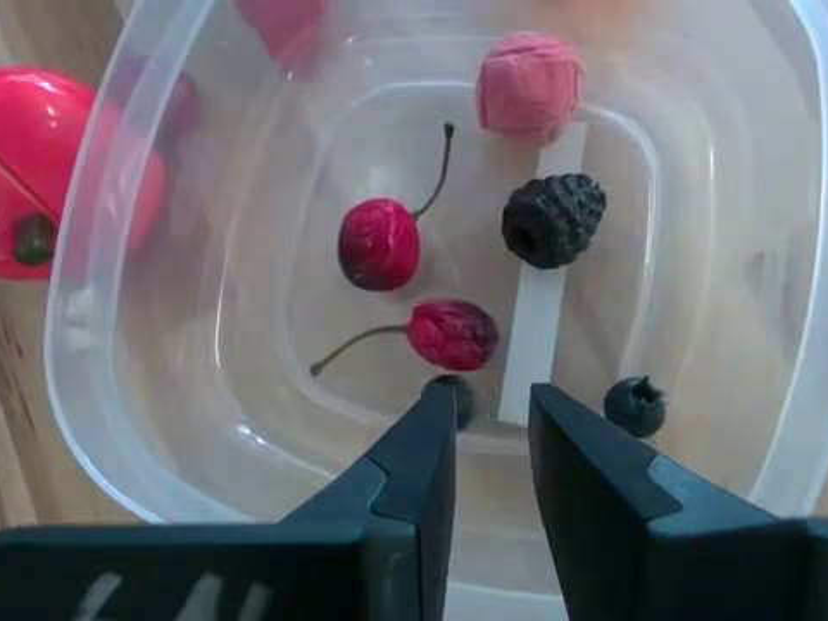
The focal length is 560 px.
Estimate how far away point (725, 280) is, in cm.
15.8
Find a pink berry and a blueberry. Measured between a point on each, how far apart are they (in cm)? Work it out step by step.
Pink berry: pixel (530, 87), depth ≈ 14.5 cm
Blueberry: pixel (635, 406), depth ≈ 14.2 cm
Offset across the image ≈ 8.6 cm
Depth offset = 14.5 - 14.2 = 0.3 cm
Straight-line distance = sqrt(offset across the image^2 + depth offset^2) = sqrt(8.6^2 + 0.3^2) = 8.6 cm
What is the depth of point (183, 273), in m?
0.18
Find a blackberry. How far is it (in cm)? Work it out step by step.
Location: (552, 219)
Edges: (529, 262), (574, 172)
Apparent size = sqrt((574 - 529)^2 + (262 - 172)^2) = 101 px
True size ≈ 2.5 cm
Depth = focal length * true size / apparent size = 560 * 2.5 / 101 = 13.9 cm
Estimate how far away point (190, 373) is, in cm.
17.6
